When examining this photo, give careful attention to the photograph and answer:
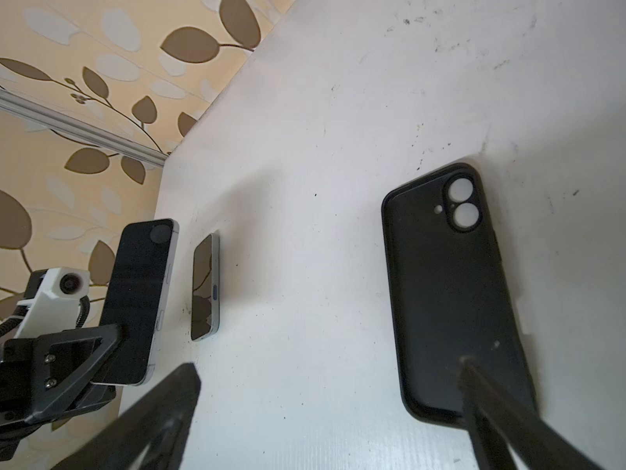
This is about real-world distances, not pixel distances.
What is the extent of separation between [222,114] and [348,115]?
0.385 metres

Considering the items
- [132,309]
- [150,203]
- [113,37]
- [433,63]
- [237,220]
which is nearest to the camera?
[433,63]

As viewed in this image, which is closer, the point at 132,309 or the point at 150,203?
the point at 132,309

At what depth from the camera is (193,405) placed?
0.097 m

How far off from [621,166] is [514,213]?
0.050m

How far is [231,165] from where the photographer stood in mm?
473

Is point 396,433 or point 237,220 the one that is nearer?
point 396,433

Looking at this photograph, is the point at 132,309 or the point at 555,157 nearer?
the point at 555,157

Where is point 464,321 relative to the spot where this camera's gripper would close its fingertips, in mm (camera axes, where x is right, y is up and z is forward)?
(89, -2, 63)

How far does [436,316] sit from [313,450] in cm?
15.6

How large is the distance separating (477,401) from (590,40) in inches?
7.86

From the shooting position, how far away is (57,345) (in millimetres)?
260

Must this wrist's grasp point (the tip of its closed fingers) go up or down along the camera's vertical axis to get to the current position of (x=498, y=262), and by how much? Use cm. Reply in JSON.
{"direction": "up", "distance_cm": 3.3}

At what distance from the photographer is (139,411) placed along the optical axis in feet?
0.240

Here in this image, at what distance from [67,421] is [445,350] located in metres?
0.860

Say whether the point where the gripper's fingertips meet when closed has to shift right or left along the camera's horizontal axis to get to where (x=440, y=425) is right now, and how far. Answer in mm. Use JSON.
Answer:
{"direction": "right", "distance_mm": 73}

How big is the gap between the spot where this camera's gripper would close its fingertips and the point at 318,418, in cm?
16.8

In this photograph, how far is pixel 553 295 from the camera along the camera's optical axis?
0.134 m

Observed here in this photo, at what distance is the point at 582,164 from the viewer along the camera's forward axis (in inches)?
5.30

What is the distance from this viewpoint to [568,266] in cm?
13.1

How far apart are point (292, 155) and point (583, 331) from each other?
303 mm

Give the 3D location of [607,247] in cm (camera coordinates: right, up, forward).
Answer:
(14.7, -0.6, 12.2)

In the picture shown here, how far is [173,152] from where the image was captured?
79.9cm

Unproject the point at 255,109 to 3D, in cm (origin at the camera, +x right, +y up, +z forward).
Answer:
(-9.5, 20.0, 44.9)

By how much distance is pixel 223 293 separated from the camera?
397 mm

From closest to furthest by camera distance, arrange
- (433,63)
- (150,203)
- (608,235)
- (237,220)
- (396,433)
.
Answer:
(608,235) → (396,433) → (433,63) → (237,220) → (150,203)

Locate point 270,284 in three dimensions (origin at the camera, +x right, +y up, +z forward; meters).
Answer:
(-0.049, -0.054, 0.318)
